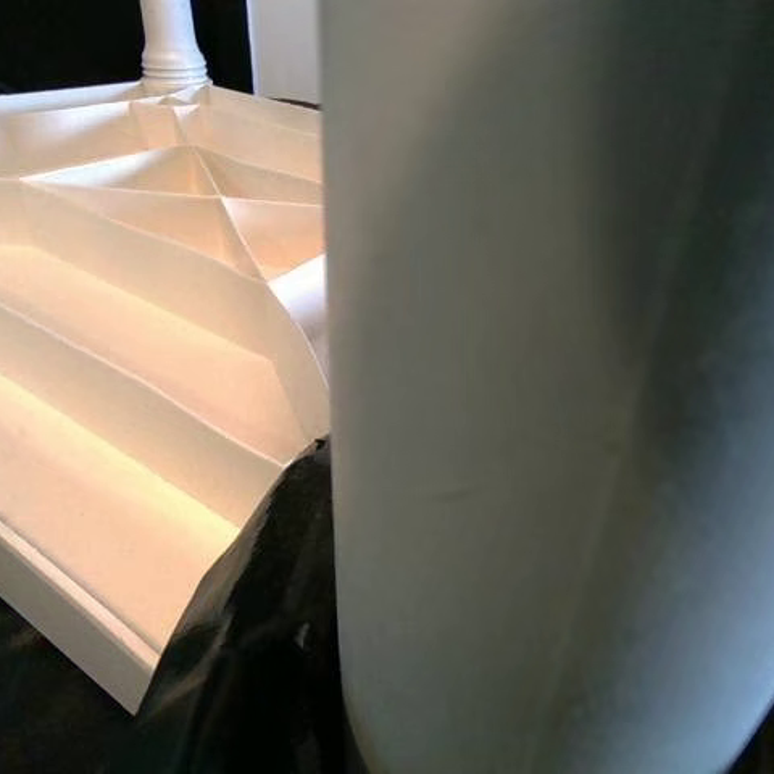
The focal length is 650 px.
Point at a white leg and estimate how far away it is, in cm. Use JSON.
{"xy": [174, 63], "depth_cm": 44.8}
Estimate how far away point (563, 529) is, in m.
0.052
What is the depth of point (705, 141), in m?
0.039
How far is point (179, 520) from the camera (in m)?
0.147
